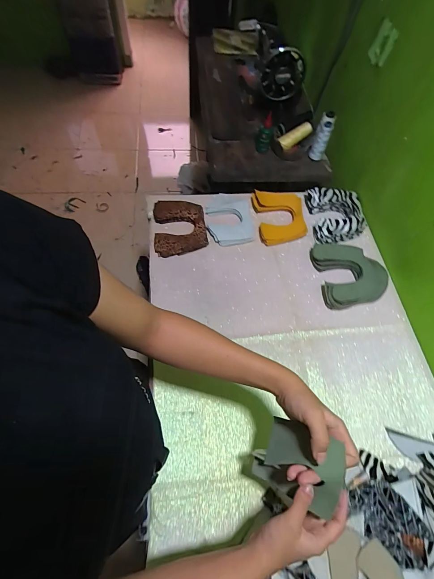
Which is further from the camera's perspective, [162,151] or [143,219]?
[162,151]

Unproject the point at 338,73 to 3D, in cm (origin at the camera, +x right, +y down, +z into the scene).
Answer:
(40.5, -72.1, 97.4)

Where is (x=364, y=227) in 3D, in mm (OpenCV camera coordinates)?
(392, -165, 775)

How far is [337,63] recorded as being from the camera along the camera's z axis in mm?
952

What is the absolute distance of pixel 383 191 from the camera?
77.0 centimetres

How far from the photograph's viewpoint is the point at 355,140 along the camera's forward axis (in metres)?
0.91

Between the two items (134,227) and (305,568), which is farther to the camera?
(134,227)

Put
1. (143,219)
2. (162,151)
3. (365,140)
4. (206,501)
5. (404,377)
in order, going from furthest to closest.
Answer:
(162,151) → (143,219) → (365,140) → (404,377) → (206,501)

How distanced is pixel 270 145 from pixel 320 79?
367 millimetres

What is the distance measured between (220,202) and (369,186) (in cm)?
41.6

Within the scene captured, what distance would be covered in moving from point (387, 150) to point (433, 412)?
635 millimetres

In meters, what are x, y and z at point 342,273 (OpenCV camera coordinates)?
(0.321, -0.041, 0.749)

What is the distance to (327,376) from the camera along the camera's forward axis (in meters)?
0.62

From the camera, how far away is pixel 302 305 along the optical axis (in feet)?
2.29

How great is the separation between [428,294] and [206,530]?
64.6 cm

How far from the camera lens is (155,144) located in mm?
2185

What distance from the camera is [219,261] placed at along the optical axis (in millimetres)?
738

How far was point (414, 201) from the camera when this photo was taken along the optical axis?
66.4cm

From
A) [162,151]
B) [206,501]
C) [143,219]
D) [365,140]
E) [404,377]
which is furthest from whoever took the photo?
[162,151]

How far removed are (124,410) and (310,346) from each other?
45.4 centimetres

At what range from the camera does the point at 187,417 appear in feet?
1.84

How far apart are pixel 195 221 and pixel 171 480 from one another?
586 mm

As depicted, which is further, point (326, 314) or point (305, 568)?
point (326, 314)
